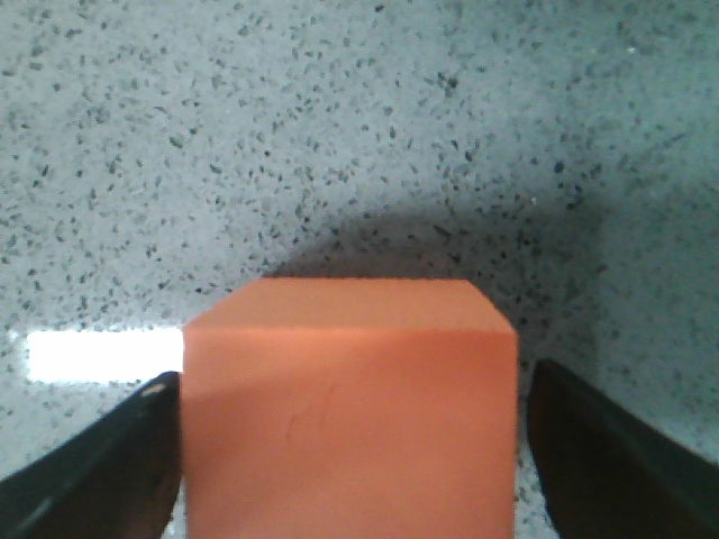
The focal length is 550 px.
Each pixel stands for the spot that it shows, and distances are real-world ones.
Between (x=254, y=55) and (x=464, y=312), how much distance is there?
9.3 cm

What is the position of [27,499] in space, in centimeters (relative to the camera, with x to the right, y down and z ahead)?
(-4.1, 3.0, 7.0)

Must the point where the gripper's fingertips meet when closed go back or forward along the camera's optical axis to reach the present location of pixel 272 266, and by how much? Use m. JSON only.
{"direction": "forward", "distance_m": 0.041}

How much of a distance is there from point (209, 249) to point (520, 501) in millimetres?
115

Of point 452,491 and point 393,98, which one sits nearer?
point 452,491

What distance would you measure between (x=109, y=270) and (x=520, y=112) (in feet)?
0.405

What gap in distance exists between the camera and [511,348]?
9.7 centimetres

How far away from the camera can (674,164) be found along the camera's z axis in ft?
0.494

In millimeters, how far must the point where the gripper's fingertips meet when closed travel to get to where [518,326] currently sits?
60

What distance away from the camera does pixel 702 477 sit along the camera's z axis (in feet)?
0.237

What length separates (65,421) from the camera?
0.164 metres

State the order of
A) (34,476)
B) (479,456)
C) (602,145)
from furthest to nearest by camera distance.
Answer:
(602,145) → (479,456) → (34,476)

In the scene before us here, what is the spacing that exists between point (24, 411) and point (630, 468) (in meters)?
0.163

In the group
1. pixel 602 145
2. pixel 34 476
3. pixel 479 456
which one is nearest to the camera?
pixel 34 476

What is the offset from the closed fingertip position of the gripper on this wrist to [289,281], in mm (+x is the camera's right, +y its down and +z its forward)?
(-21, -25, 35)

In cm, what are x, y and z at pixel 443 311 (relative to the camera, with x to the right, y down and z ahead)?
(1.8, 1.1, 11.3)

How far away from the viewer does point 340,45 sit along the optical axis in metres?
0.151

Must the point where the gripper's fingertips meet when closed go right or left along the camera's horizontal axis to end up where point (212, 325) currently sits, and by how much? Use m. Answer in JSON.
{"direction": "left", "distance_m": 0.029}

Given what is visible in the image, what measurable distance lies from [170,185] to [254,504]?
3.64 inches

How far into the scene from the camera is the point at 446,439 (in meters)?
0.098

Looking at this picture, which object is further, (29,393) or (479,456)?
(29,393)

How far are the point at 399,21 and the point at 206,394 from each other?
0.109 meters

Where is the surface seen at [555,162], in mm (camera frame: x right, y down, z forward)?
(54, -26, 152)

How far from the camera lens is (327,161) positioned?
154mm

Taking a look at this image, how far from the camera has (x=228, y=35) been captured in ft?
0.500

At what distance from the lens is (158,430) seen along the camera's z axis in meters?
0.096

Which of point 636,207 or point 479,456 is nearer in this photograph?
point 479,456
